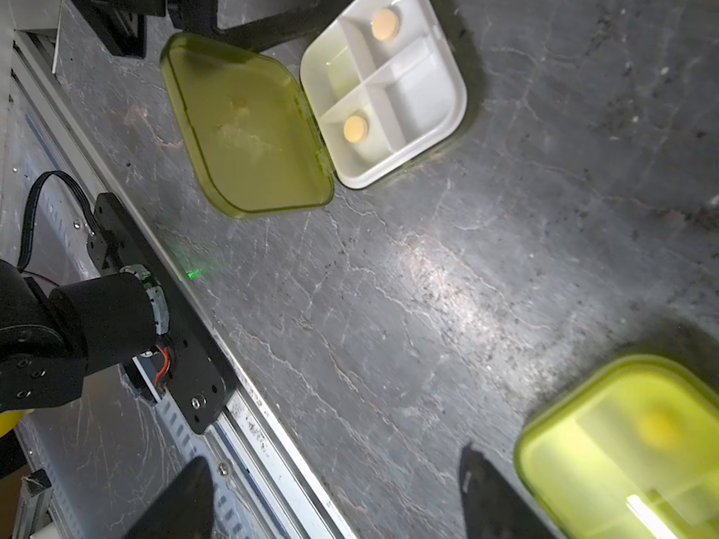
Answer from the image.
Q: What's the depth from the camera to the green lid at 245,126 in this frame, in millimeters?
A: 171mm
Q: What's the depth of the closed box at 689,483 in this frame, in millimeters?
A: 127mm
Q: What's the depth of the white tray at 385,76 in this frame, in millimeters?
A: 166mm
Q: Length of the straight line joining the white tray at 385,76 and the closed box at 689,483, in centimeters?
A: 17.0cm
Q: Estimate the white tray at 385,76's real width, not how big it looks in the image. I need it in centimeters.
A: 6.4cm
